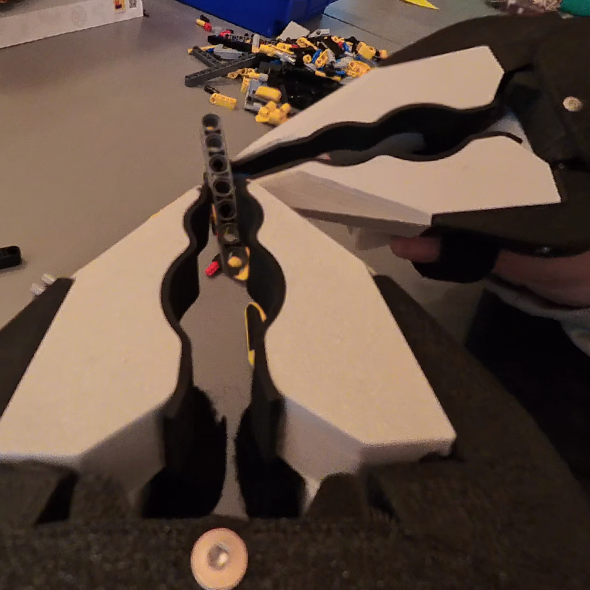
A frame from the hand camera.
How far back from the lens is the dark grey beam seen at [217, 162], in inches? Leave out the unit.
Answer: 5.8
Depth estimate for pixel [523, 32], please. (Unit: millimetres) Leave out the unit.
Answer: 173
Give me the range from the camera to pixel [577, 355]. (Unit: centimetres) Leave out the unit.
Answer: 29.0
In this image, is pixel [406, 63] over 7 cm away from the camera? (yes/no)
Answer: yes
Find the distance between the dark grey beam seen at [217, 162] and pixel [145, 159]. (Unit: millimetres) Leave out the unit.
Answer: 200
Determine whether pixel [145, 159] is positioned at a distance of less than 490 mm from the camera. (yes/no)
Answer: yes
